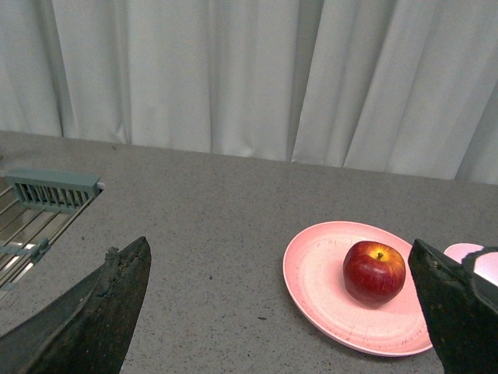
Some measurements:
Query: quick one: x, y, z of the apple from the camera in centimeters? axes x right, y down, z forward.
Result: (15.6, 9.6, 38.3)
